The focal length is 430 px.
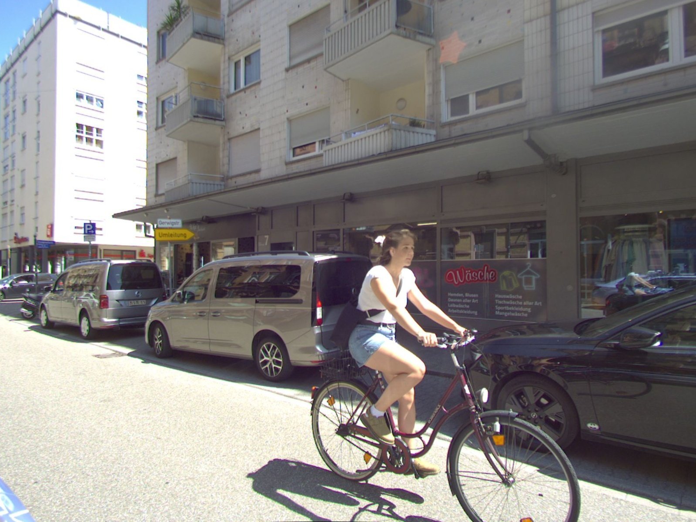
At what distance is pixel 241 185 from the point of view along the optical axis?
46.2 ft

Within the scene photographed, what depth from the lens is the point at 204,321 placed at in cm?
679

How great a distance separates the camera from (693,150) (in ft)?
23.9

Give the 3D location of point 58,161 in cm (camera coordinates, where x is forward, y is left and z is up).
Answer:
(2682, 1844, 619)

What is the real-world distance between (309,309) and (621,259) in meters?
5.90

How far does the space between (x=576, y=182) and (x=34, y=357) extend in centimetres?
1048

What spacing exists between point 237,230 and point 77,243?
18.8m

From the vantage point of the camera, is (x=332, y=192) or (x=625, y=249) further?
(x=332, y=192)

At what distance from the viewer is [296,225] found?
515 inches

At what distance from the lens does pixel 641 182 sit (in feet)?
25.3

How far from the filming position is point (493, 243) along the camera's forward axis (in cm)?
1453

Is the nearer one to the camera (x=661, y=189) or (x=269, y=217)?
(x=661, y=189)

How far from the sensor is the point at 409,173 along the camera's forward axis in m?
9.57

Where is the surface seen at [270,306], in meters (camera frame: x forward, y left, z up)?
(6.04, 1.10, -0.61)

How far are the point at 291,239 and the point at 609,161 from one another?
829cm

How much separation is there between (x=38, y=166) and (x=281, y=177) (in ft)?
92.4

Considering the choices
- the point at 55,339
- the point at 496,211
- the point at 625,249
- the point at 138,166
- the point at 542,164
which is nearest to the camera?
the point at 625,249

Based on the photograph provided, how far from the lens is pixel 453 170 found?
932 cm

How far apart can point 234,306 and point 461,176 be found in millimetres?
5896

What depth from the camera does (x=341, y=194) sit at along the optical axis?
11778 millimetres

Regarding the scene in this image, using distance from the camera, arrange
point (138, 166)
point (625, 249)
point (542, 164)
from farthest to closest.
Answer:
point (138, 166), point (542, 164), point (625, 249)

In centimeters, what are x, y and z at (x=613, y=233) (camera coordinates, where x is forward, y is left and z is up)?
(800, -474, 48)

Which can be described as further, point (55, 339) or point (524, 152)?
point (55, 339)
